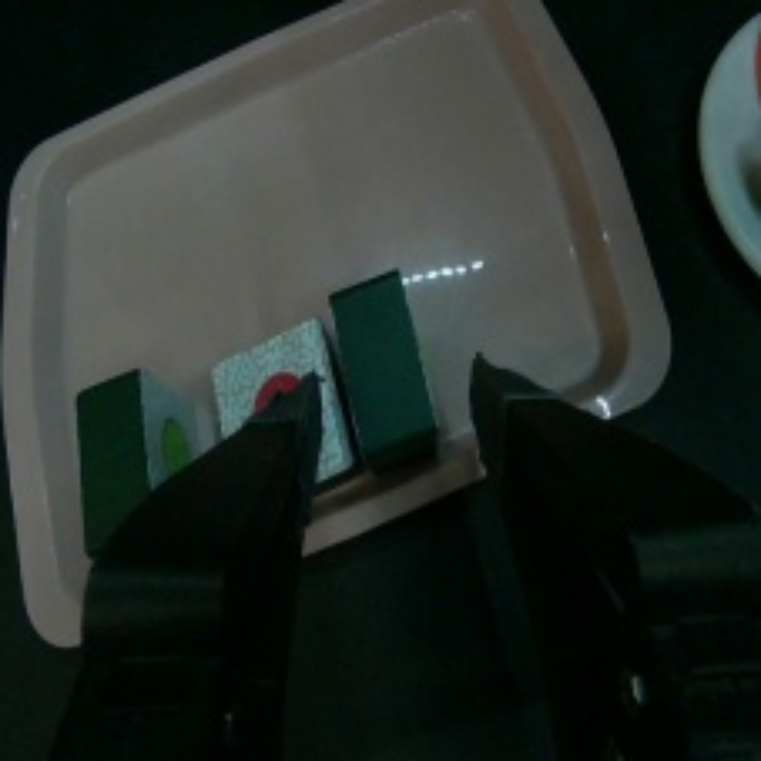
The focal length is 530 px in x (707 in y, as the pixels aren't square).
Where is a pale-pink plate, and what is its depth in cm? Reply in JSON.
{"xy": [243, 209], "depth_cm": 21.6}
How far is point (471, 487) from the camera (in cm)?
17.7
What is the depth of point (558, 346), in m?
0.188
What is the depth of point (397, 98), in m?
0.224
